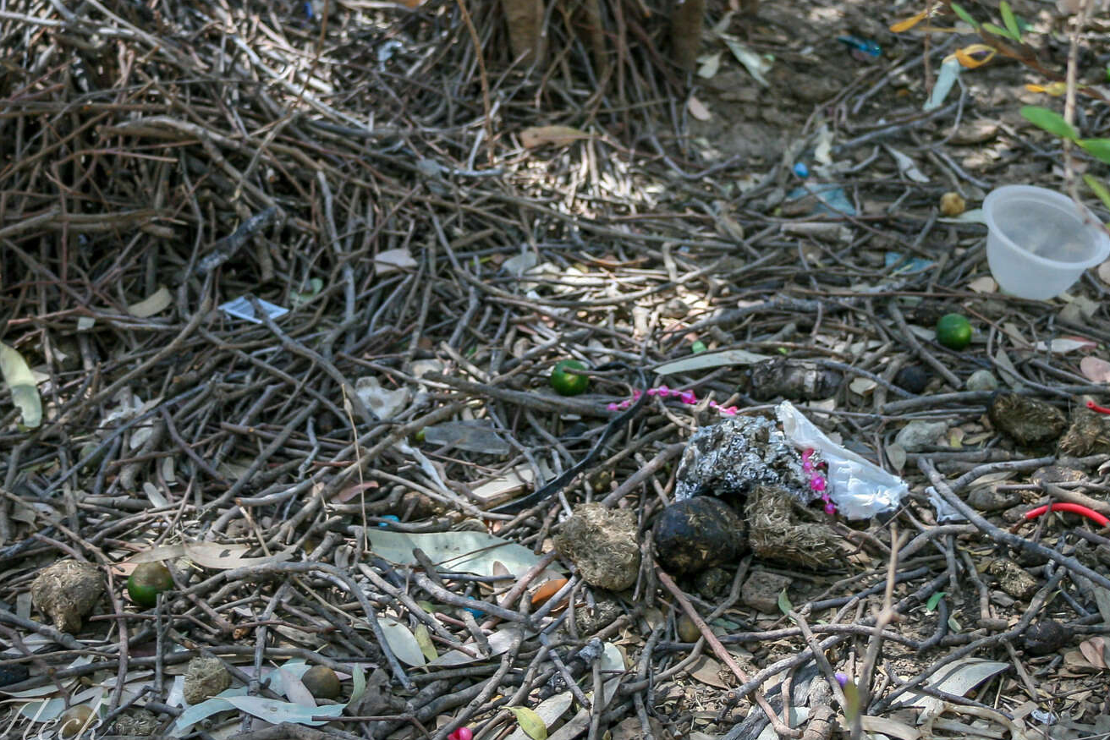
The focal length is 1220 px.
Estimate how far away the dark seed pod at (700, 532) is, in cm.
233.4
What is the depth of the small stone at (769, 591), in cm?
234.6
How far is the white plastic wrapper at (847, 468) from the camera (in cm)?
250.0
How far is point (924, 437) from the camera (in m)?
2.654
